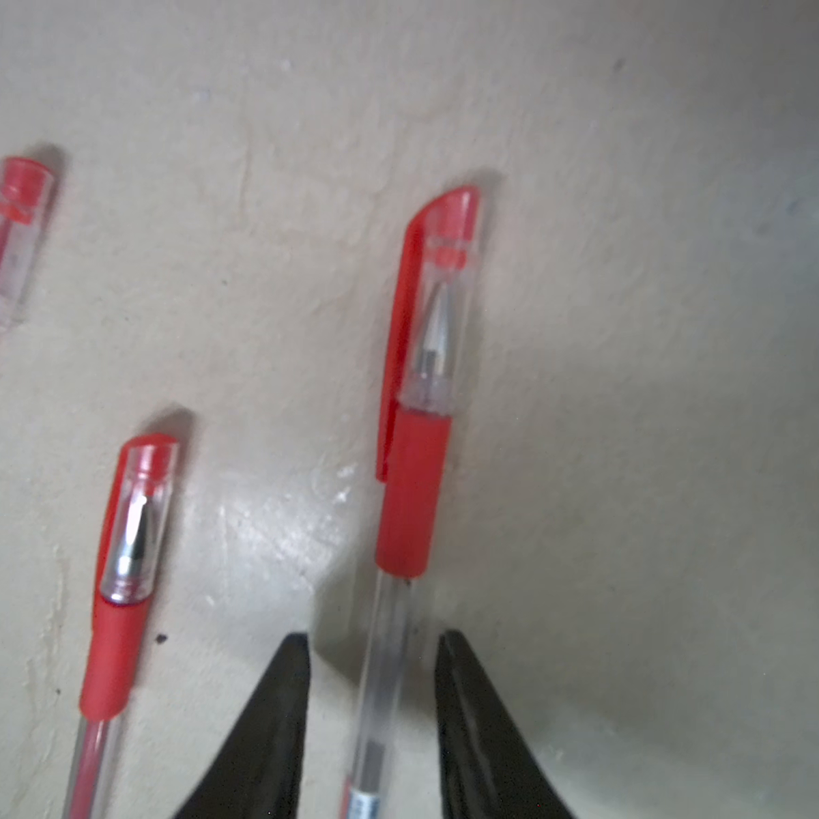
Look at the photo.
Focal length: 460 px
(1) How far apart are the fingertips and the red pen at x=5, y=228, in centimetres? Number only.
Solution: 11.4
(2) The distance from the gripper fingertips to the pen barrel at x=419, y=445 is what, in centimetres? Number only.
Solution: 4.5
